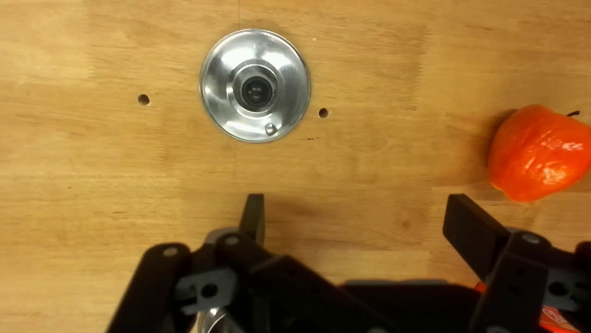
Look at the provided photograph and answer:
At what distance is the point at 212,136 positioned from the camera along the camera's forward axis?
30.8cm

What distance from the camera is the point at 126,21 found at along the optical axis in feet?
0.882

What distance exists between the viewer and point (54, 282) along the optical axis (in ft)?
1.118

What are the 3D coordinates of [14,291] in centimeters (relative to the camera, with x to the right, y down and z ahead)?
(-28.3, 12.3, 34.0)

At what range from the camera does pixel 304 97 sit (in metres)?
0.290

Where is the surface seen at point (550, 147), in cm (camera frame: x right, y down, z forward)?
(20.5, -1.7, 27.4)

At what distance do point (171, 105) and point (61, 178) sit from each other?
122 millimetres

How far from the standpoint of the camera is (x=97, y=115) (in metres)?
0.292

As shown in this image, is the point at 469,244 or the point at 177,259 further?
the point at 469,244

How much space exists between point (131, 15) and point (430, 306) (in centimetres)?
29.0

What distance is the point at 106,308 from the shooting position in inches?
14.03

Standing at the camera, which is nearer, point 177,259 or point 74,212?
point 177,259

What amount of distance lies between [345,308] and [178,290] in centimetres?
4.8

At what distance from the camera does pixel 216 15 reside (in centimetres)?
27.3

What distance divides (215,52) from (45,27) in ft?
0.437

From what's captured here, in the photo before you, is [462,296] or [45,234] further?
[45,234]

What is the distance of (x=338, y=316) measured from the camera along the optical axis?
0.239ft
